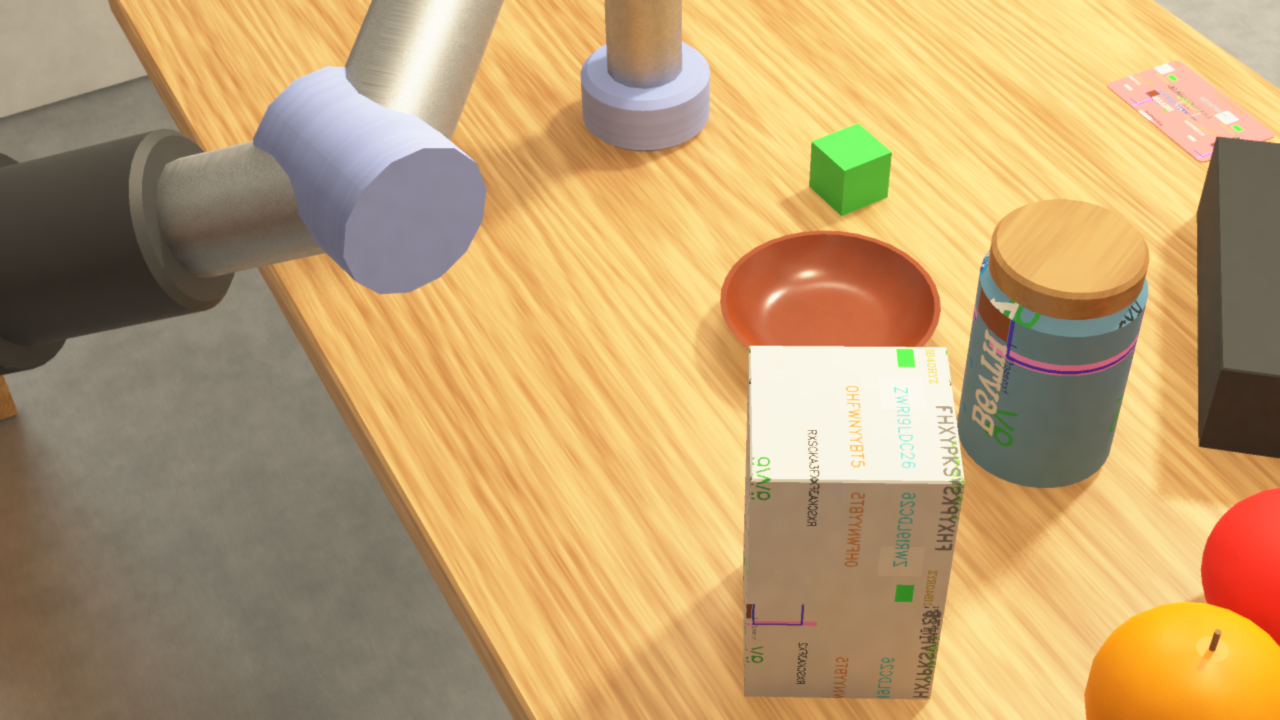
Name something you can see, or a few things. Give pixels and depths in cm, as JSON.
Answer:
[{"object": "bowl", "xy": [829, 294], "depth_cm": 86.2}, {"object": "block", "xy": [850, 169], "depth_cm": 89.4}]

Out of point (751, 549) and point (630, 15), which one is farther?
point (630, 15)

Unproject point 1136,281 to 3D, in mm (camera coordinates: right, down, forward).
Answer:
(203, -32, 693)

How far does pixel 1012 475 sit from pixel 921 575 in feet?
0.475

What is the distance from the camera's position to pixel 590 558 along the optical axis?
2.449 feet

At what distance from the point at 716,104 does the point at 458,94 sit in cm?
42.3

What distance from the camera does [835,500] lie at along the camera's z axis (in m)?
0.606

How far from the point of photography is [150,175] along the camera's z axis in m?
0.580

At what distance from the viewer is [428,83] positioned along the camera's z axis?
57.4cm

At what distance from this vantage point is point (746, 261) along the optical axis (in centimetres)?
85.7

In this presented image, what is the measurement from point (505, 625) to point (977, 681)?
0.651 ft

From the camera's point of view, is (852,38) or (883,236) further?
(852,38)

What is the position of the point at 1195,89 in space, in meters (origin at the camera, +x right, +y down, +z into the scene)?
(0.324, -0.158, 0.989)

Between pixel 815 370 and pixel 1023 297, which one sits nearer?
pixel 815 370

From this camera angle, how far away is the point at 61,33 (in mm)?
2590

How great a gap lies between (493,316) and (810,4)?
0.340m

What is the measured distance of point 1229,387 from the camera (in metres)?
0.756

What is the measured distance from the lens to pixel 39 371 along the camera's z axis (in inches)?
87.29
